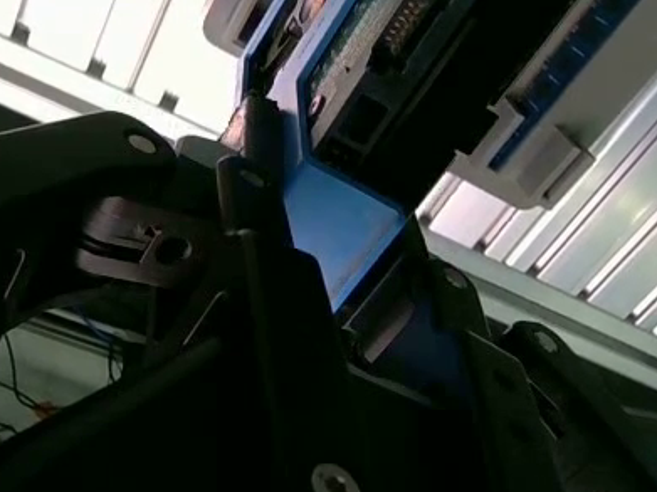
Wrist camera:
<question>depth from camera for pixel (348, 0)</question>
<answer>14.6 cm</answer>
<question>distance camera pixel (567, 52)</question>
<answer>32.0 cm</answer>
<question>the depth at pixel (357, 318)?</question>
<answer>13.6 cm</answer>
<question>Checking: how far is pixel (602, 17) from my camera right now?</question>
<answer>30.8 cm</answer>
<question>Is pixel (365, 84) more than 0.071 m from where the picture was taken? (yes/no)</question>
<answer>yes</answer>
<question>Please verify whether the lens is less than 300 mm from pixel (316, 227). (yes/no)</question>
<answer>yes</answer>
